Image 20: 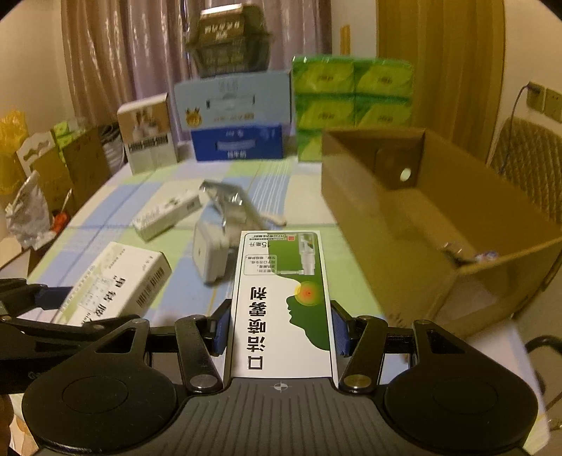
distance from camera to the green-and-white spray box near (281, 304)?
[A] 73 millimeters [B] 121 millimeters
[B] 121 millimeters
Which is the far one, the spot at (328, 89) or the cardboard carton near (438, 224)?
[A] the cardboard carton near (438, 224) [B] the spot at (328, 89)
[B] the spot at (328, 89)
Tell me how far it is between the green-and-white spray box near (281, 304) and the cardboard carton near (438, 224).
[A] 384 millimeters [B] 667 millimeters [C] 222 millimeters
[A] 384 millimeters
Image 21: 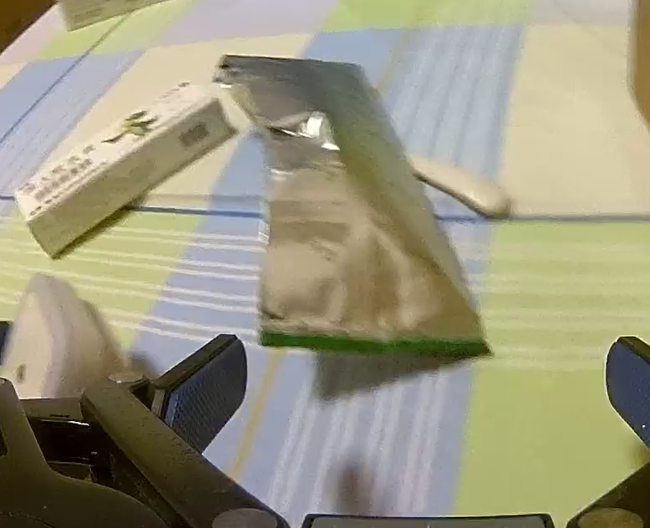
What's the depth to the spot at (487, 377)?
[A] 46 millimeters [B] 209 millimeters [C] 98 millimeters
[B] 209 millimeters
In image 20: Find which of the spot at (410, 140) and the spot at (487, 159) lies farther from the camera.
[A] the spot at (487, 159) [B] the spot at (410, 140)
[A] the spot at (487, 159)
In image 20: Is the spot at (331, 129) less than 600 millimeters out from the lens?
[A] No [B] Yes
[B] Yes
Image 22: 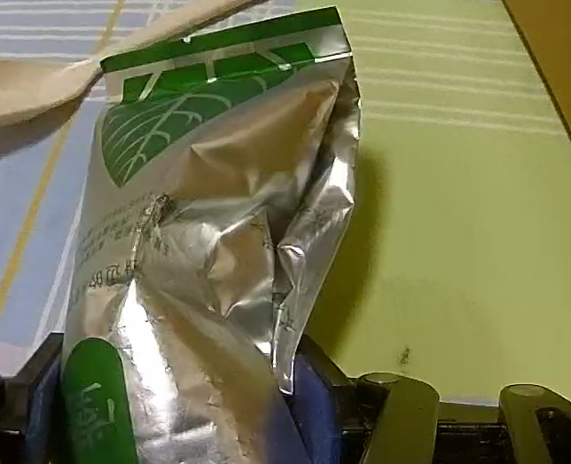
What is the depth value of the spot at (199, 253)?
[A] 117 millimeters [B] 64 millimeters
[A] 117 millimeters
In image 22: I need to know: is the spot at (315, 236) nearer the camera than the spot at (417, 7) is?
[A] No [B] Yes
[B] Yes
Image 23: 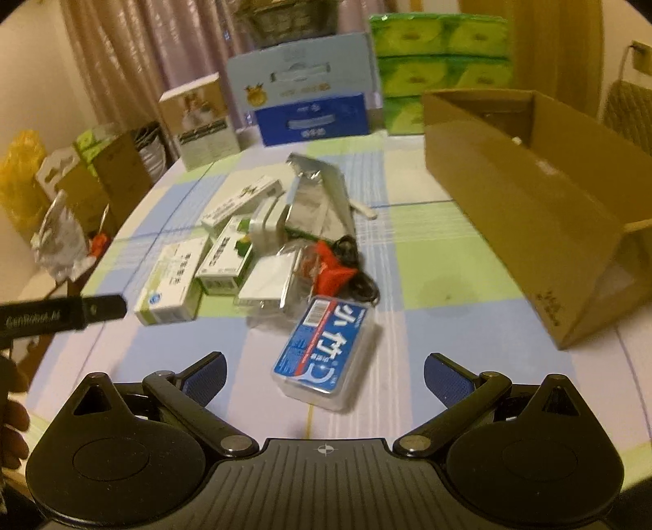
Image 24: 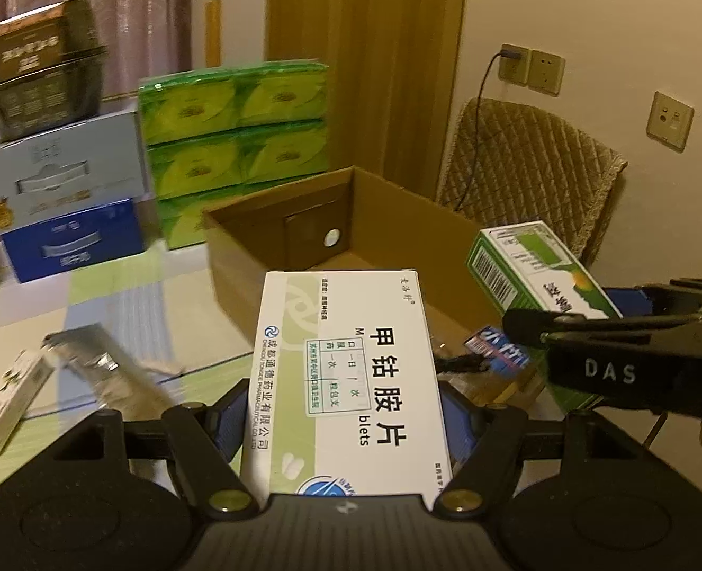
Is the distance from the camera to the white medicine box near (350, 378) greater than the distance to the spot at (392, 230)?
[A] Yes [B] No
[B] No
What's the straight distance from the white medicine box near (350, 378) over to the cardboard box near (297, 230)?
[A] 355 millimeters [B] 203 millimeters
[A] 355 millimeters
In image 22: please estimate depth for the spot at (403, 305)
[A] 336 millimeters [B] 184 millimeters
[B] 184 millimeters
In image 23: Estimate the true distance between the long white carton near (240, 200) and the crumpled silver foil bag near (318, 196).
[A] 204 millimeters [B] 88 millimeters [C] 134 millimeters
[C] 134 millimeters
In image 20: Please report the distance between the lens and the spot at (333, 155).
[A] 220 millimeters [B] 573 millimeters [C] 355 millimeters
[C] 355 millimeters
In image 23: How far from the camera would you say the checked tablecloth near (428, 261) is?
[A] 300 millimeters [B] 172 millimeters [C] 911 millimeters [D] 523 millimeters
[A] 300 millimeters
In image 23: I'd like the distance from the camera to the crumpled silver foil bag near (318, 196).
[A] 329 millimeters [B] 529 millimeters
[A] 329 millimeters
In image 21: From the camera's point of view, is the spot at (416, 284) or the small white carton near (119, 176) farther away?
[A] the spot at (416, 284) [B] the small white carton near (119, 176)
[B] the small white carton near (119, 176)
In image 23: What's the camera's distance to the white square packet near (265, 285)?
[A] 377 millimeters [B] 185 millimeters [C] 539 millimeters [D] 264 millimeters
[D] 264 millimeters
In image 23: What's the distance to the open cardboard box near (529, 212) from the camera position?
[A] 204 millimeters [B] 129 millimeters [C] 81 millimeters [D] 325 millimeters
[A] 204 millimeters
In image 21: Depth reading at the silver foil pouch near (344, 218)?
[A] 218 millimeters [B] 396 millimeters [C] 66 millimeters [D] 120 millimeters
[A] 218 millimeters
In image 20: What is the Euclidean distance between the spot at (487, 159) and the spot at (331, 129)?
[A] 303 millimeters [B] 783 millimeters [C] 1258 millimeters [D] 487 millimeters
[B] 783 millimeters
